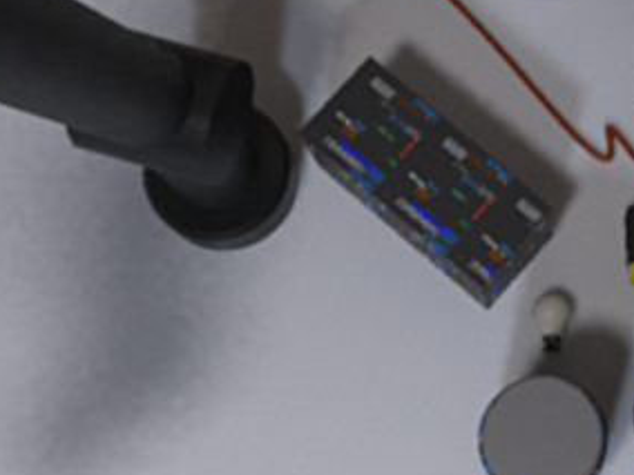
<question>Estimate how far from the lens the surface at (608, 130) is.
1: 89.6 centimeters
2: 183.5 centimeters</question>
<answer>1</answer>
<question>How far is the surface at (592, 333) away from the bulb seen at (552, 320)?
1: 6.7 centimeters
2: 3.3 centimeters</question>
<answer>2</answer>
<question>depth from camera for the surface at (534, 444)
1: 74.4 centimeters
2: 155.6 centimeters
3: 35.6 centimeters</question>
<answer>1</answer>
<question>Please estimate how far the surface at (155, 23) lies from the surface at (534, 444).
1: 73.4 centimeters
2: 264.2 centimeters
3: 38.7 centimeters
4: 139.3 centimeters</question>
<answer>3</answer>
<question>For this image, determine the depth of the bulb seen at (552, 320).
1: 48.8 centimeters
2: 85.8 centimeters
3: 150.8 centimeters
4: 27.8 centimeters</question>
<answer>2</answer>
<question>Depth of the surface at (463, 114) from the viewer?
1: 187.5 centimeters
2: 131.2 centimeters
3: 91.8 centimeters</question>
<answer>3</answer>
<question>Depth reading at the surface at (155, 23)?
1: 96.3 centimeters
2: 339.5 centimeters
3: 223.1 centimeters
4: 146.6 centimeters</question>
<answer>1</answer>
